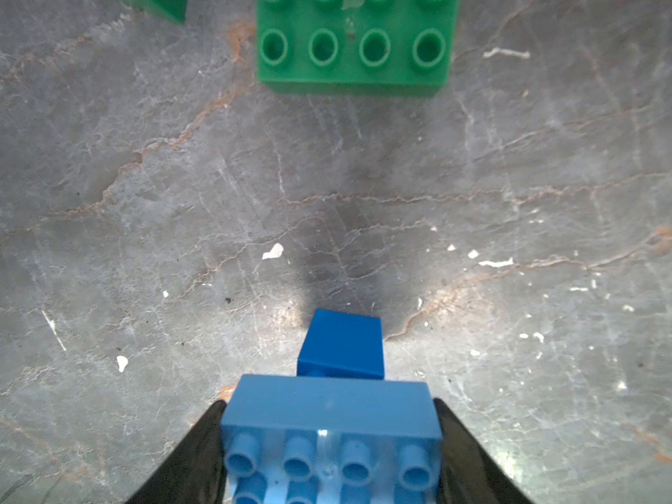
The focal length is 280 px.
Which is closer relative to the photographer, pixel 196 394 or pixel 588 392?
pixel 588 392

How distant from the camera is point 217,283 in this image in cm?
14.0

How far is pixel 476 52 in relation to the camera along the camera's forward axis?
10.3cm

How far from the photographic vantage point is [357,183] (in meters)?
0.120

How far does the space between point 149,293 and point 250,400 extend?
3.82 inches

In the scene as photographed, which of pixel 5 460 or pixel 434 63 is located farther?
pixel 5 460

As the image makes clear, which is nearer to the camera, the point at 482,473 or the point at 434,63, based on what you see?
the point at 482,473

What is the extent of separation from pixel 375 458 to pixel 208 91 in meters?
0.139

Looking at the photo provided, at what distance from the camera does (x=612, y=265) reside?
11.7 centimetres

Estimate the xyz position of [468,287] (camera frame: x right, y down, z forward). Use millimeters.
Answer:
(58, 15, 126)

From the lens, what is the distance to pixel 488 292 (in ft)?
0.412

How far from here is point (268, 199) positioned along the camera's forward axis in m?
0.126

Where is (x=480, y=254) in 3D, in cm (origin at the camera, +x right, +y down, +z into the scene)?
(6.1, 0.1, 12.2)

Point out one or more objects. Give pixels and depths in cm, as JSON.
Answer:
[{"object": "dark blue brick", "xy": [342, 344], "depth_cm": 11.6}, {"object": "light blue brick", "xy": [326, 437], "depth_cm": 7.7}]

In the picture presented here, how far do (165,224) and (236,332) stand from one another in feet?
0.200

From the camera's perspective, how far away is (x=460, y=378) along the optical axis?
0.452ft

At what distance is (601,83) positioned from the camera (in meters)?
0.102

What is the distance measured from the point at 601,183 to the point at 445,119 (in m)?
0.063
